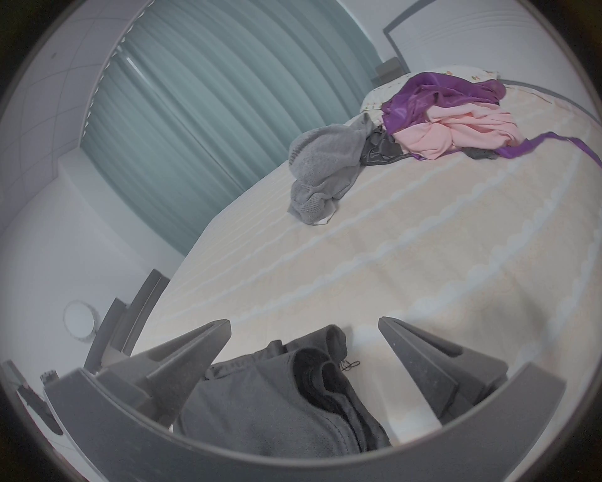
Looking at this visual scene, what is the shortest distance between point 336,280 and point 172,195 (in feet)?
6.96

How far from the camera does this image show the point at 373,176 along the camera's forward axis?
0.28m

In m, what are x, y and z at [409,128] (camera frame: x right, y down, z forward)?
(0.188, -0.196, 0.215)

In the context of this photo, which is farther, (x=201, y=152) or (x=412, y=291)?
(x=201, y=152)

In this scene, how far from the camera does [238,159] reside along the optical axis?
4.427 ft

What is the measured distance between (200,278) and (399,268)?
549mm

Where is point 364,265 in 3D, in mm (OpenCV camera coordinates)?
(69, 26, 170)

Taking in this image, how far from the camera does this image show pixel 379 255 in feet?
0.54

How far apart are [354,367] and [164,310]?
791mm

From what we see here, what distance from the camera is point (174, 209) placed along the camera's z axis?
165.9 cm

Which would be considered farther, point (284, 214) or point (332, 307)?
point (284, 214)

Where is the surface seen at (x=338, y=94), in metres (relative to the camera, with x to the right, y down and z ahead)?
(0.303, -1.163, 1.002)

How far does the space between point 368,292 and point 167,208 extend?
2.31 meters

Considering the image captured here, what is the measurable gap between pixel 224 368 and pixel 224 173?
1643mm

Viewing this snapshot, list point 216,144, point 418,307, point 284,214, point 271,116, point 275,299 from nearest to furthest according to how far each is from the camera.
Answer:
point 418,307
point 275,299
point 284,214
point 271,116
point 216,144

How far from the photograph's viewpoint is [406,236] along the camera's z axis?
0.16m

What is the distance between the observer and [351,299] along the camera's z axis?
0.15 m

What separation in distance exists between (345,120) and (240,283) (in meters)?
1.44

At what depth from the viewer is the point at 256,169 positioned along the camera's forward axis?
141.0 centimetres

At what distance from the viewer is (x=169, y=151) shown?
4.046ft

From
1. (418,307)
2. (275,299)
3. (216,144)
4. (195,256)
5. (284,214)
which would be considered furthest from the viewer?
(216,144)

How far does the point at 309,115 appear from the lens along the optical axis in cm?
111.6

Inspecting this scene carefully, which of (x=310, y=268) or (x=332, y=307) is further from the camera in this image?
(x=310, y=268)
